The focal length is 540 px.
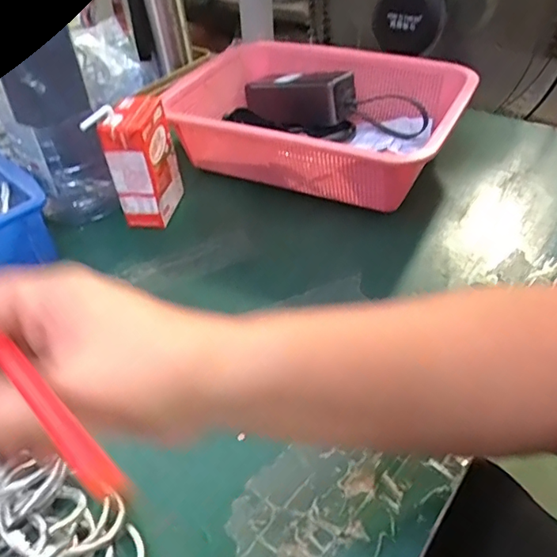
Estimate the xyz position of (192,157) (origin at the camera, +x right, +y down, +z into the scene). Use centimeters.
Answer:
(-9.4, -13.3, 58.6)

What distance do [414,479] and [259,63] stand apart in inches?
20.59

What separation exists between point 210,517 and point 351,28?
2.176 feet

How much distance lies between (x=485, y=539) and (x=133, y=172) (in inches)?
16.67

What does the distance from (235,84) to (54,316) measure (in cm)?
52.0

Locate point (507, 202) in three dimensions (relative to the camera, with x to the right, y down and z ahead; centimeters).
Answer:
(22.3, -7.4, 52.2)

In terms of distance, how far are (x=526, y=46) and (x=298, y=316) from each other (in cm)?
61.5

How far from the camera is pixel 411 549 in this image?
0.30 m

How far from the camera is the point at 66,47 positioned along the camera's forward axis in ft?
1.62

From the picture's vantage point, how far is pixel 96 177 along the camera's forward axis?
0.55 meters

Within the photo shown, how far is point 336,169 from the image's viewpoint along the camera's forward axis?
1.633 ft

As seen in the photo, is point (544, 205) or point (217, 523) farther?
point (544, 205)

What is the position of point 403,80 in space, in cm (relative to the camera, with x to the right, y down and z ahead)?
(14.1, -22.4, 60.7)

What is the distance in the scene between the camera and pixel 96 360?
0.20 metres

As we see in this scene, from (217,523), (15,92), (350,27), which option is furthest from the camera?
(350,27)

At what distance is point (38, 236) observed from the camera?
47.5 cm

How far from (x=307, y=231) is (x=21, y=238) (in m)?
0.25

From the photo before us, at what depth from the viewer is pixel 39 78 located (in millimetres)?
500

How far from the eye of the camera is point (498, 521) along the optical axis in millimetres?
422

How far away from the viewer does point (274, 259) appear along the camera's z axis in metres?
0.48

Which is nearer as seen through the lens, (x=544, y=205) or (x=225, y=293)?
(x=225, y=293)

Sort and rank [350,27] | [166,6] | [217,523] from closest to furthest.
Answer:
[217,523] < [166,6] < [350,27]

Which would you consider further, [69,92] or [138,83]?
[138,83]
